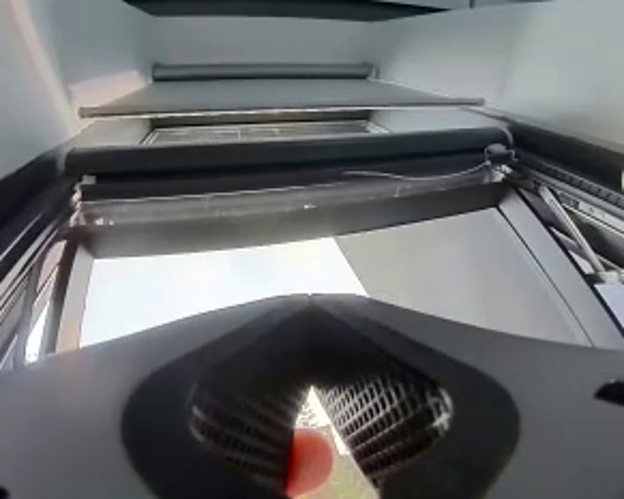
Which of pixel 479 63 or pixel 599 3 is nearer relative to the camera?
pixel 599 3

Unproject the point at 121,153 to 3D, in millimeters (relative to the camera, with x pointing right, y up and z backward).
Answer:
(-244, 108, -368)

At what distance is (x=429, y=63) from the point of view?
718 mm

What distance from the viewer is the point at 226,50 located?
0.882m

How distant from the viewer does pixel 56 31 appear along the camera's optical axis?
0.294m

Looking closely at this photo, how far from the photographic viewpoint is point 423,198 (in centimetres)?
47.7

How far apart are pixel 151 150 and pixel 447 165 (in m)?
0.422

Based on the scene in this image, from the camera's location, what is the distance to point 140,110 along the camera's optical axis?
0.436 m

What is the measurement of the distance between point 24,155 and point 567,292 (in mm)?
731

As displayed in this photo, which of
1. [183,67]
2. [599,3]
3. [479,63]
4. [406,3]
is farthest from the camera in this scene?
[406,3]

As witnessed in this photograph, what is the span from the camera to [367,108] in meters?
0.508

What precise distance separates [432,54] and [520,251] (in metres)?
0.541

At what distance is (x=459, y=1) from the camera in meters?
1.061

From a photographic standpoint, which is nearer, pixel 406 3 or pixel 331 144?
pixel 331 144

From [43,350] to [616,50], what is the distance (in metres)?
0.794

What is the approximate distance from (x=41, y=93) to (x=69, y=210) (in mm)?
150

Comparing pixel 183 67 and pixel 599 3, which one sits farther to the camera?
pixel 183 67

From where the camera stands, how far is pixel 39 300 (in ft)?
0.989

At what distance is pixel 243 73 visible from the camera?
91.3 cm

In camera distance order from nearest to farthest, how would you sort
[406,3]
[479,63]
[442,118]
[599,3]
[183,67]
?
1. [599,3]
2. [479,63]
3. [442,118]
4. [183,67]
5. [406,3]

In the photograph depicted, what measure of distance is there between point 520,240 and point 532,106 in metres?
0.246

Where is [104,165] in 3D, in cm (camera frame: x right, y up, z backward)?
(-26.3, 8.9, -36.3)

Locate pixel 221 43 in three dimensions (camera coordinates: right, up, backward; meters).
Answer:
(-0.299, 0.634, -0.867)
